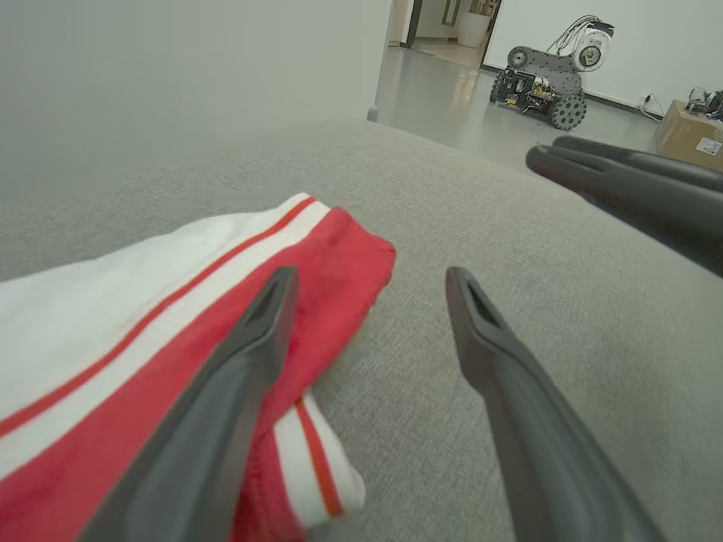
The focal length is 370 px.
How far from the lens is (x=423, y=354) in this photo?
19.3 centimetres

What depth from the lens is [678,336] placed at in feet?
0.867

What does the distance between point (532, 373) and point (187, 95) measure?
2.251 feet

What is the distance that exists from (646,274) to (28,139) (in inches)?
28.00

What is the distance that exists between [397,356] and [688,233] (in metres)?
0.126

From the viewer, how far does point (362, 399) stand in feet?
0.543

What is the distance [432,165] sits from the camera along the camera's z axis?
43.6cm

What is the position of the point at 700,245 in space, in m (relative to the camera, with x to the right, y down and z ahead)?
(0.105, -0.008, 0.111)

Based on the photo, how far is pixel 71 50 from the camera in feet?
1.432

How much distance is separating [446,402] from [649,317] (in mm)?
203

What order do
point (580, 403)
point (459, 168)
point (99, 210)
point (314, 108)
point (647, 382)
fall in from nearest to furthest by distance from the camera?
point (580, 403) < point (647, 382) < point (99, 210) < point (459, 168) < point (314, 108)

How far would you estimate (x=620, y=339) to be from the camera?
0.246 metres

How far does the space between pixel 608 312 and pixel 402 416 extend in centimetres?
19.3

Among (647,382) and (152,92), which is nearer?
(647,382)

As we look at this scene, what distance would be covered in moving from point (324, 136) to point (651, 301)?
1.245 ft

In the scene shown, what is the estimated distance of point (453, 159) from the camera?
0.471 m

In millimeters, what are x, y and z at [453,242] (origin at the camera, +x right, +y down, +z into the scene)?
(73, -23, 290)

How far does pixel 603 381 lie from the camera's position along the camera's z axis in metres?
0.214

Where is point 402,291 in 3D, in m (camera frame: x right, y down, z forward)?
(0.025, 0.013, 0.229)

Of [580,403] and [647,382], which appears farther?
[647,382]

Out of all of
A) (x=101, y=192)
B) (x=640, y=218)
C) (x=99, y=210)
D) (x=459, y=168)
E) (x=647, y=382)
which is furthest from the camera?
(x=459, y=168)

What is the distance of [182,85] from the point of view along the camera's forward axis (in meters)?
0.574

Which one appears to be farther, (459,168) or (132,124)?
(132,124)
